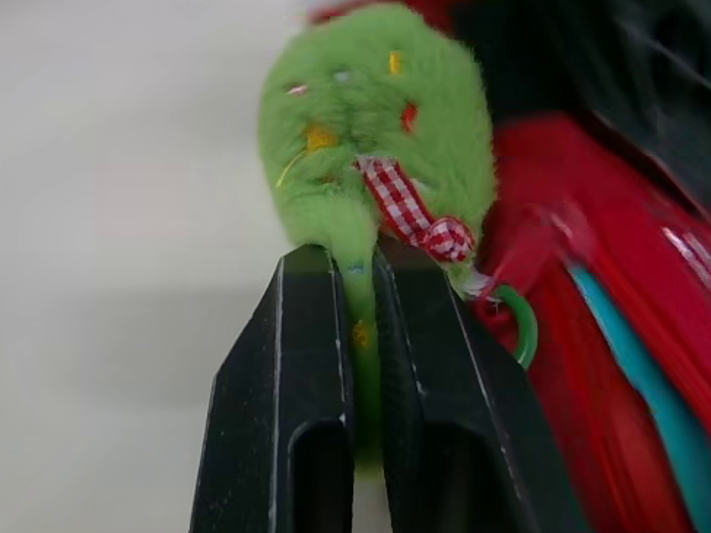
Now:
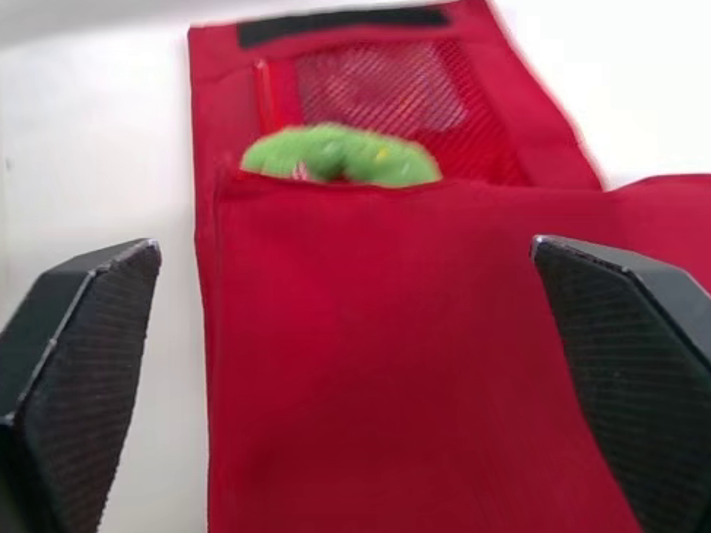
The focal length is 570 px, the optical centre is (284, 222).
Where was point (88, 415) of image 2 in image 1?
on the gripper
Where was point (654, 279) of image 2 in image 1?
on the gripper
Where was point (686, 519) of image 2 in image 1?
on the gripper
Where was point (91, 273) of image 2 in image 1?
on the gripper
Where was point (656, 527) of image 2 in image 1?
on the gripper
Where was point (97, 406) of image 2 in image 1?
on the gripper
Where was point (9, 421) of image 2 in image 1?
on the gripper
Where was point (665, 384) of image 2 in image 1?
on the gripper
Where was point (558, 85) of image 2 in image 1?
out of view
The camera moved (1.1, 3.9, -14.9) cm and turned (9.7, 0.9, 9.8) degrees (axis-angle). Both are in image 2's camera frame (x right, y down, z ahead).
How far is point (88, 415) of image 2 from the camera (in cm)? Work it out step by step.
Match in image 1: it moves with the camera, so can't triangulate
Depth by eye ≈ 6.9 cm
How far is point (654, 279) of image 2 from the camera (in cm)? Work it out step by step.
Match in image 1: it moves with the camera, so can't triangulate
Depth by eye ≈ 7.3 cm
